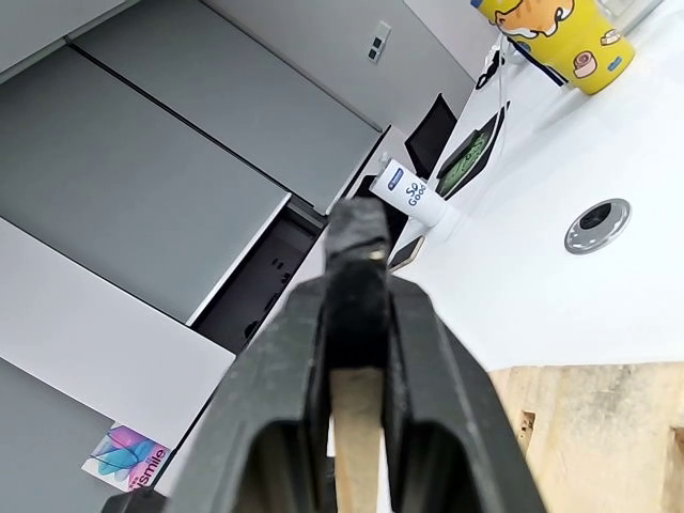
Give the depth of the spot at <515, 460> relative to the camera. I need it in cm. Return JSON. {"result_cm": 4.8}
What's the distance to the spot at <378, 295> from the camera position? I need it in cm. Return JSON. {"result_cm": 6.8}
Work out how far the spot at <461, 171> is from the camera's viewpoint. I need it in cm. Return JSON. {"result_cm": 80.6}
